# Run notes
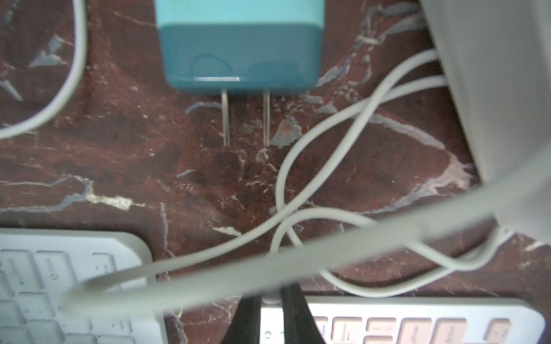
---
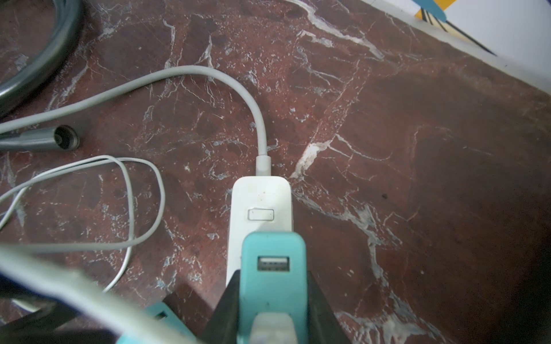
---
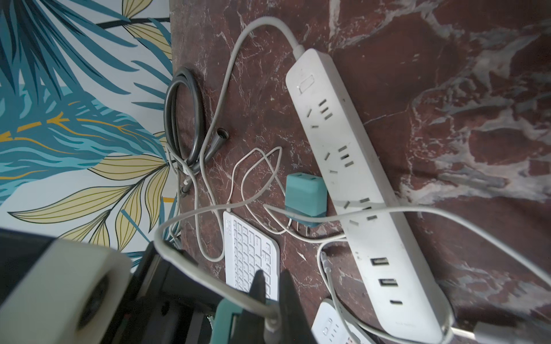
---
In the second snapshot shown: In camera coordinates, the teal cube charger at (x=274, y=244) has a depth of 3 inches.
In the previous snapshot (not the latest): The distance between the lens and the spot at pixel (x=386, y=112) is 6 inches.
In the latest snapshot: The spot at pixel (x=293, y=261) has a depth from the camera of 10 inches.
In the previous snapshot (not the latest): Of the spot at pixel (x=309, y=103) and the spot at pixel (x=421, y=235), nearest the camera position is the spot at pixel (x=421, y=235).
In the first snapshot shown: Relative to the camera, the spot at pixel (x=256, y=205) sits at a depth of 3 inches.
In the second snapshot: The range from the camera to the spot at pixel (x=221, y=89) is 7 inches.
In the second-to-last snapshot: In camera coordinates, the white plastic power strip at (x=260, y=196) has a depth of 5 inches.
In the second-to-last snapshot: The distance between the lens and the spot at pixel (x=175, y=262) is 6 inches.
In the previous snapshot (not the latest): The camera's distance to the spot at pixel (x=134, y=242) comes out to 6 inches.
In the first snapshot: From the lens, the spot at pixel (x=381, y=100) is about 3 inches away.
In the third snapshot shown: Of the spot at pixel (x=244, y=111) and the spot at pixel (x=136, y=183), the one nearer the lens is the spot at pixel (x=244, y=111).
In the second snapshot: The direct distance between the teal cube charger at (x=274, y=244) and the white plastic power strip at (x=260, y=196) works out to 2 inches.
